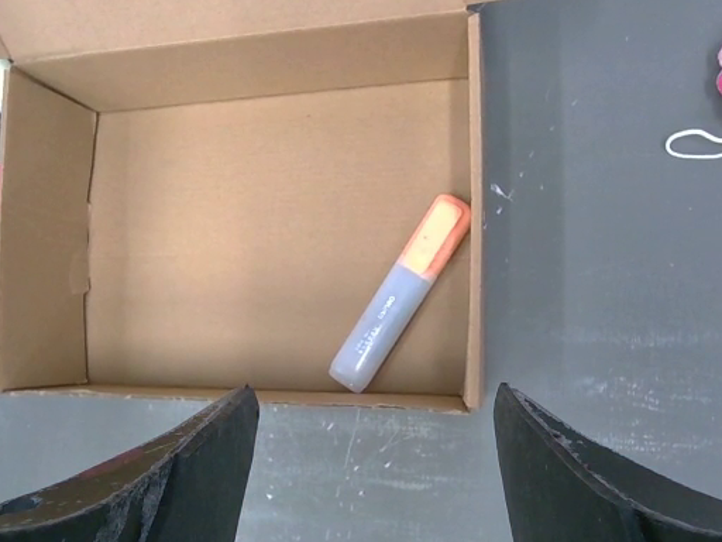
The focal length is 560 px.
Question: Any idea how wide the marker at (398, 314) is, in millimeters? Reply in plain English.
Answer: To fit around the marker at (398, 314), the fingers should spread 23 mm.

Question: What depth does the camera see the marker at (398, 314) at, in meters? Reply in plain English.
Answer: The marker at (398, 314) has a depth from the camera of 0.294 m.

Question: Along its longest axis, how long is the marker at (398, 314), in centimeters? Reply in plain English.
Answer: Judging from the image, the marker at (398, 314) is about 11.6 cm long.

